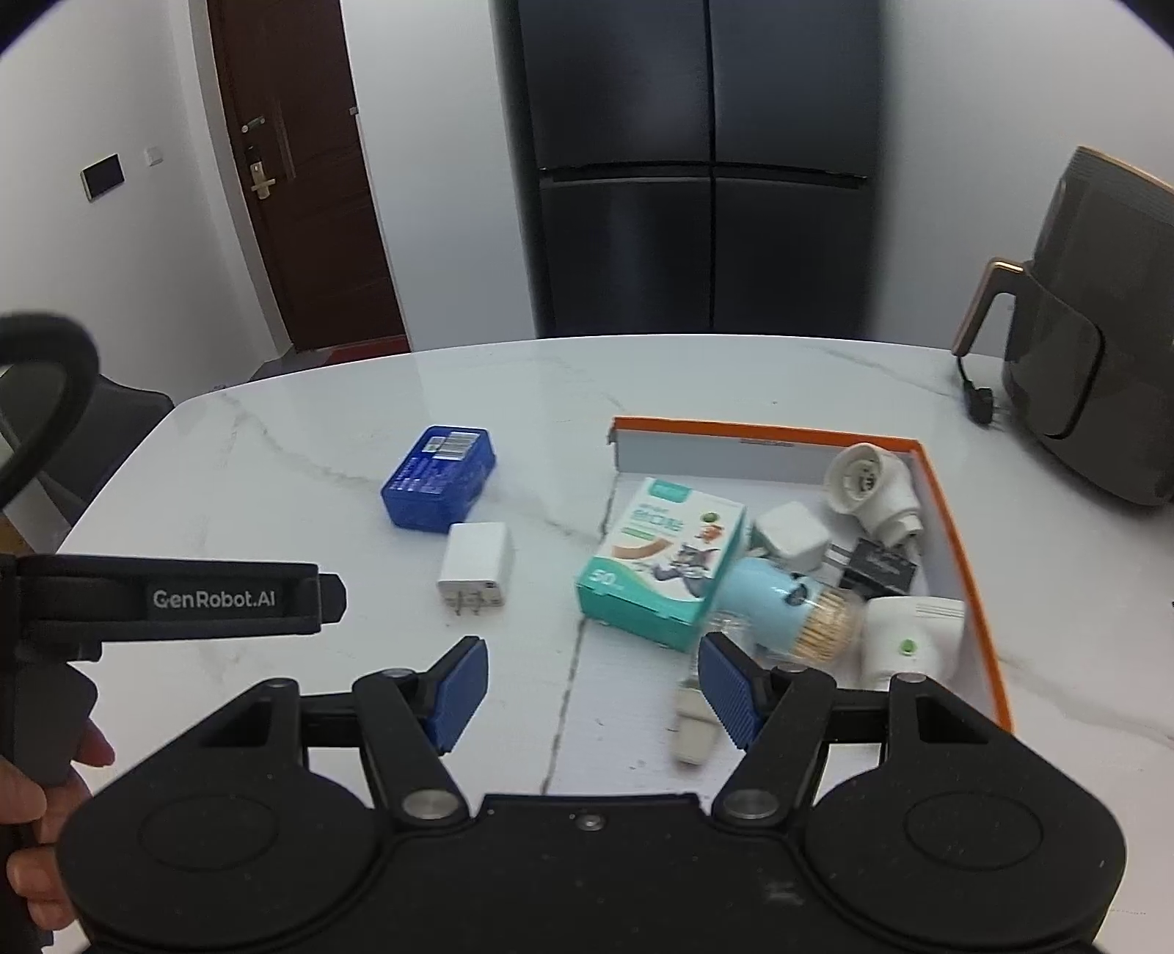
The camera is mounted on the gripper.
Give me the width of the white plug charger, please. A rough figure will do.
4 centimetres
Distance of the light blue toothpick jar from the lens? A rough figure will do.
26 centimetres
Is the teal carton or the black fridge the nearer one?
The teal carton
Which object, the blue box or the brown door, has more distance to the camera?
The brown door
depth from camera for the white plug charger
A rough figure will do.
33 centimetres
